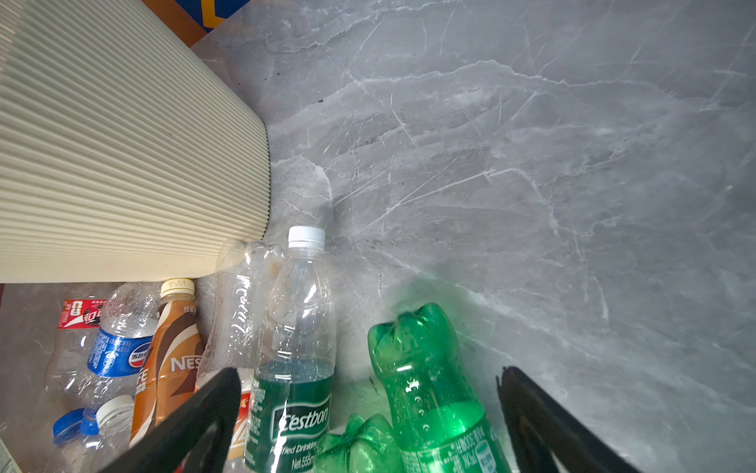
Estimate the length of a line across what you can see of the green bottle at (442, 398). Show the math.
Physical size: about 5.3 cm
Opposite edges: (392, 418), (471, 387)
Size in pixels = sqrt((471 - 392)^2 + (418 - 387)^2) = 85 px
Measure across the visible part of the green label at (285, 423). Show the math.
Physical size: about 5.7 cm
Opposite edges: (249, 420), (327, 427)
Size in pixels = sqrt((327 - 249)^2 + (427 - 420)^2) = 78 px
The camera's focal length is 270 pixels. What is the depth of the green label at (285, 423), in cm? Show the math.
Depth = focal length * physical size / size in pixels = 270 * 5.7 / 78 = 19.7 cm
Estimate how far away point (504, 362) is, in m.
0.195
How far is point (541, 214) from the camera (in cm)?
20.6
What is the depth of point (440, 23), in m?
0.279
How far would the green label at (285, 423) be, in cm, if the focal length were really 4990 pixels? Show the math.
Depth = focal length * physical size / size in pixels = 4990 * 5.7 / 78 = 364.7 cm
